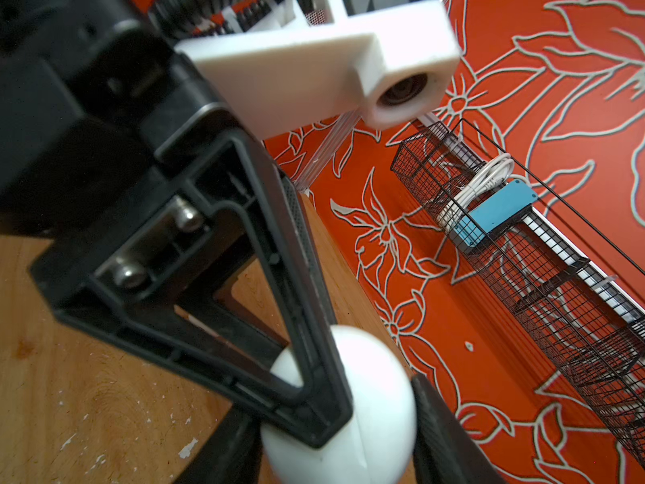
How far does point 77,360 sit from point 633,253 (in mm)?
771

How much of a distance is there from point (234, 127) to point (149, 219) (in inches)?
1.22

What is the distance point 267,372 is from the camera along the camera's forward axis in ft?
0.266

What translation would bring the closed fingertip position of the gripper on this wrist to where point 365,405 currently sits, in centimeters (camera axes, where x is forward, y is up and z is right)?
(-1.7, 0.4, 0.8)

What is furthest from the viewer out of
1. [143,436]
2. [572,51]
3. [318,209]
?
[318,209]

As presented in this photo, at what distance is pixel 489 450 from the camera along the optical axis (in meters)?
0.549

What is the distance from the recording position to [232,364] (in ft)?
0.253

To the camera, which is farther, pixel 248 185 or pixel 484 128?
pixel 484 128

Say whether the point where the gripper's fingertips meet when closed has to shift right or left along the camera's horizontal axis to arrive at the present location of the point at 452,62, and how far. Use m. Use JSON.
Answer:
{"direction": "right", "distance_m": 0.036}

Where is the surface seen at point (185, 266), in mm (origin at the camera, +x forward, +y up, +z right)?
(82, -6, -39)

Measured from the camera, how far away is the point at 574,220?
464 mm

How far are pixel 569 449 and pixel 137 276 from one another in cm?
71.6

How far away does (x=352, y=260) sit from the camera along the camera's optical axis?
78.5 centimetres

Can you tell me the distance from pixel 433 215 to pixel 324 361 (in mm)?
493

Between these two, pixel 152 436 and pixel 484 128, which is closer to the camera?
pixel 152 436

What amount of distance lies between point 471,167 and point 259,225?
0.606 m

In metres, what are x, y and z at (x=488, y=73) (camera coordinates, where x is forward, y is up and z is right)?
(0.565, 0.348, 0.366)

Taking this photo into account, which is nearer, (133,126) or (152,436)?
(133,126)

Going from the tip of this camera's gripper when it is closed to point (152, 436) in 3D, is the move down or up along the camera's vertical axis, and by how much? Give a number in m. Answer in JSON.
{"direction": "down", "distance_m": 0.133}

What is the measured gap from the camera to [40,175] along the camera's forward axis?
58 mm

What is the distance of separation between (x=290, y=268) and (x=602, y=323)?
0.616 metres

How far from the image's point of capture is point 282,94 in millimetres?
99

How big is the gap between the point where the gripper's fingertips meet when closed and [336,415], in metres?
0.021

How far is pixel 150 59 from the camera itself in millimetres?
62

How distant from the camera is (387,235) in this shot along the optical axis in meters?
0.718

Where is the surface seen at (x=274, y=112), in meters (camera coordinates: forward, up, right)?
(0.107, 0.048, -0.019)

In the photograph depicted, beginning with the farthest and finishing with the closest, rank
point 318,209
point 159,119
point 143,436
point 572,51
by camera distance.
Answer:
point 318,209 → point 572,51 → point 143,436 → point 159,119
